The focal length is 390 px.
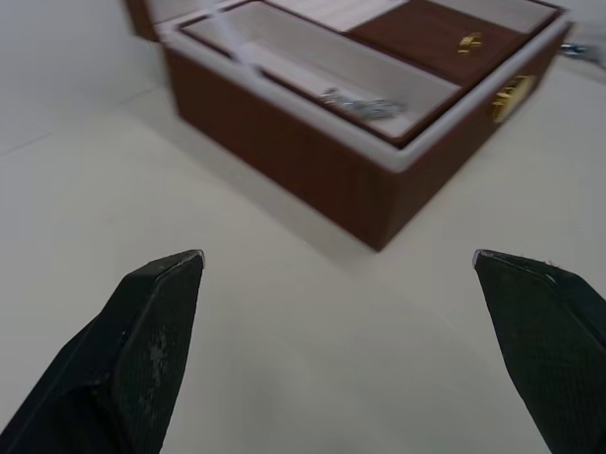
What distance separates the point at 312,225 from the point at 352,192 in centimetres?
3.4

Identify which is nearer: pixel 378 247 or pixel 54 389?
pixel 54 389

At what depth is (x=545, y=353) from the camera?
0.072 m

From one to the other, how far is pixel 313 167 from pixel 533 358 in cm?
14.0

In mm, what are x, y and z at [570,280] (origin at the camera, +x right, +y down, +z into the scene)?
(50, 10, 72)

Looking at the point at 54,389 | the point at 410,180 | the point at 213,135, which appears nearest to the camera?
the point at 54,389

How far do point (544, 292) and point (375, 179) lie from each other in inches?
4.20

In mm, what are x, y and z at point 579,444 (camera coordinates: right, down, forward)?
(46, 36, 64)

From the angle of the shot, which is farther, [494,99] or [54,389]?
[494,99]

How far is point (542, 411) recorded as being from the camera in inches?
2.91

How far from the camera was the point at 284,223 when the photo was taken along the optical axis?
0.212 metres

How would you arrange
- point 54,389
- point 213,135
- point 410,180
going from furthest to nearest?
point 213,135, point 410,180, point 54,389

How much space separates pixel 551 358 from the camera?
70 mm

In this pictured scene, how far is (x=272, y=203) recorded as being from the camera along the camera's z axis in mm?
221

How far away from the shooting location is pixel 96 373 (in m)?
0.055

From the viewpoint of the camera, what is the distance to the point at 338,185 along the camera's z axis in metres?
0.193

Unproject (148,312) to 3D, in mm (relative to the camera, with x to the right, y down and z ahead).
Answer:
(-26, 14, 66)

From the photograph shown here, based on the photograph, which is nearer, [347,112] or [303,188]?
[347,112]

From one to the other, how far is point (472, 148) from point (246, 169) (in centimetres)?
13.7

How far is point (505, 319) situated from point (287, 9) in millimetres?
237

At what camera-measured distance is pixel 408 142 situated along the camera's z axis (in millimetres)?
169

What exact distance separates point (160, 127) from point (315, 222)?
13.2 centimetres

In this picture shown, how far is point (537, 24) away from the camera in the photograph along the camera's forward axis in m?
0.257
